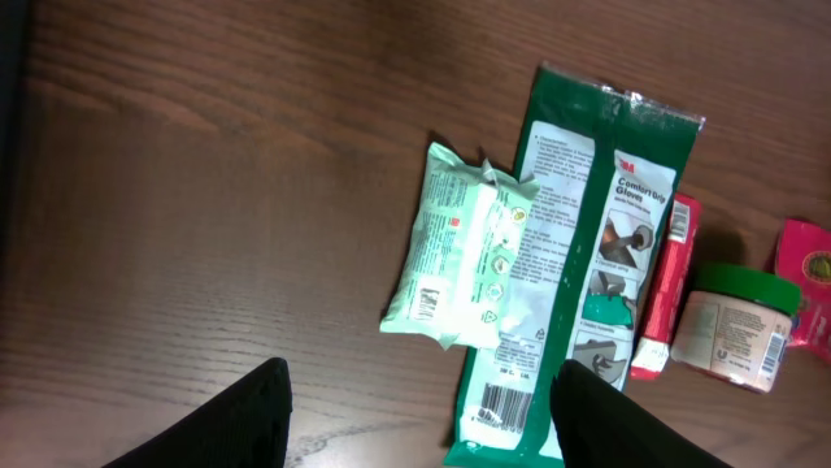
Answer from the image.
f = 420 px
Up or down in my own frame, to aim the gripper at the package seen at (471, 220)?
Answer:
down
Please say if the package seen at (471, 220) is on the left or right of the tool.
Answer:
right
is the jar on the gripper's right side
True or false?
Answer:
true
